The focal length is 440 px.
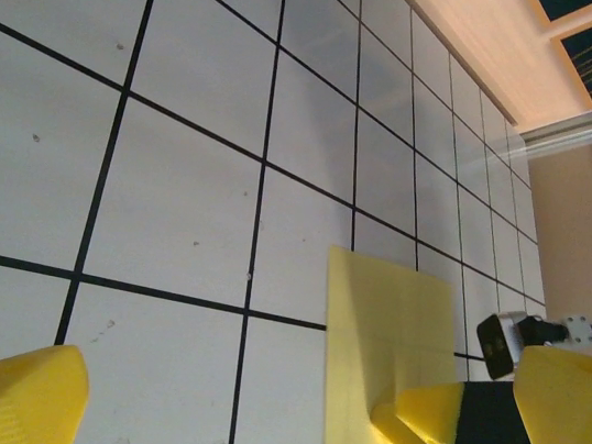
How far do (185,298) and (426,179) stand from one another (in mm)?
317

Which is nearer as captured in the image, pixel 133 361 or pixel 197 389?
pixel 133 361

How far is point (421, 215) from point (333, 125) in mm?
147

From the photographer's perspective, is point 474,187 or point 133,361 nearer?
point 133,361

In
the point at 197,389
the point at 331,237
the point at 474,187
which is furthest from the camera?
the point at 474,187

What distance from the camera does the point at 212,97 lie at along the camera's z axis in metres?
0.270

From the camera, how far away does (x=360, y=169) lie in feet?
1.230

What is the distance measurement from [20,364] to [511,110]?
0.836 m

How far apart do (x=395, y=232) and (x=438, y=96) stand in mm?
230

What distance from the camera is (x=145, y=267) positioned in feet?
0.717

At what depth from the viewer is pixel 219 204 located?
259mm

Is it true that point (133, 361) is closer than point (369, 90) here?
Yes

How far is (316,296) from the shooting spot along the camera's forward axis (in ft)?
1.004

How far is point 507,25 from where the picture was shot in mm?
584

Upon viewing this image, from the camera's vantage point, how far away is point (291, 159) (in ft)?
1.025

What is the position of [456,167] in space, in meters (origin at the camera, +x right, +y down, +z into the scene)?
(0.196, -0.067, 0.530)

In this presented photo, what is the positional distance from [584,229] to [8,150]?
0.833 m

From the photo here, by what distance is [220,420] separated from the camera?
234 millimetres

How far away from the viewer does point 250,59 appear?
301mm

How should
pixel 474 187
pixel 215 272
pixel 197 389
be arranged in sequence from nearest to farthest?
1. pixel 197 389
2. pixel 215 272
3. pixel 474 187

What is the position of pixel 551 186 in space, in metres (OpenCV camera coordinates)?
(0.470, -0.066, 0.796)

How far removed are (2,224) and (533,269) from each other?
70.2cm

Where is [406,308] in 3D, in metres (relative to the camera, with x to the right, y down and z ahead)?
(0.098, 0.076, 0.389)
